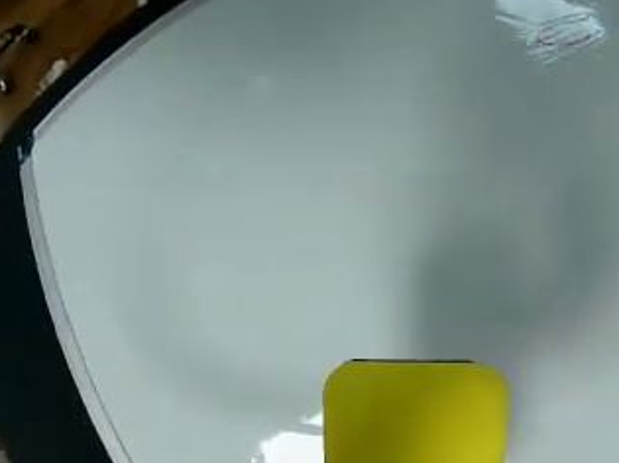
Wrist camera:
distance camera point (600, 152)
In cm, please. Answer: 18.3 cm
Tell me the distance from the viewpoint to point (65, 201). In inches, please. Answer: 10.7 in
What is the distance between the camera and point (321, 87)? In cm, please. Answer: 22.8 cm
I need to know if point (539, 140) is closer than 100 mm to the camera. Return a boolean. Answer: false
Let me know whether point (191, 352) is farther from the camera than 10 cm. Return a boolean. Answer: true
